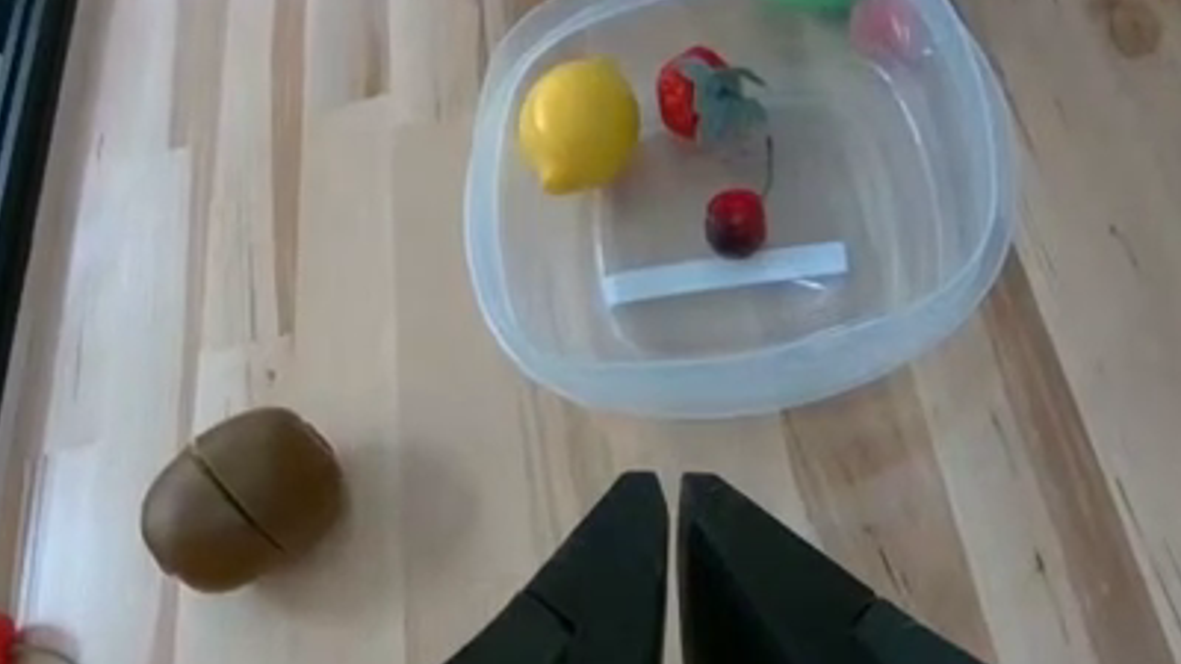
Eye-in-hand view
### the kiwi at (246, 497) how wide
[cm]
6.3

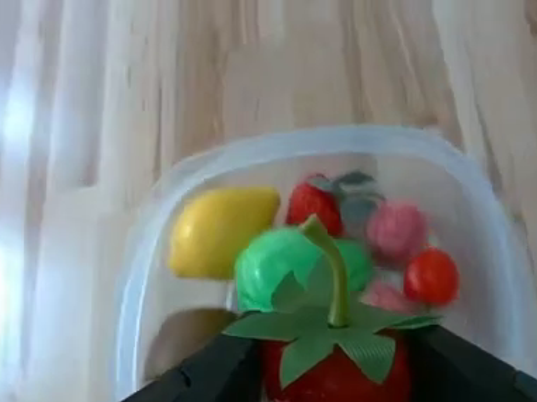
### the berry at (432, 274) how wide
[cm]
2.2

